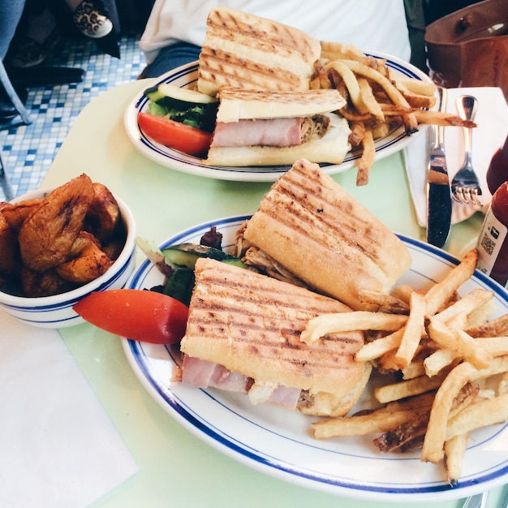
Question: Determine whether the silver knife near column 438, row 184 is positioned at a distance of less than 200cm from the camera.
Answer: Yes

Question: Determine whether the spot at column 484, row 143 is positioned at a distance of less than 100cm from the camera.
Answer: Yes

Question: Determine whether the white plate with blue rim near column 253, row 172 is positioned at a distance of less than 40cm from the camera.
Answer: No

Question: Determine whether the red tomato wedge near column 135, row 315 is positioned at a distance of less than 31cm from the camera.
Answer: No

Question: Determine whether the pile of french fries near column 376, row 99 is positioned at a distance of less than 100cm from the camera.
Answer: Yes

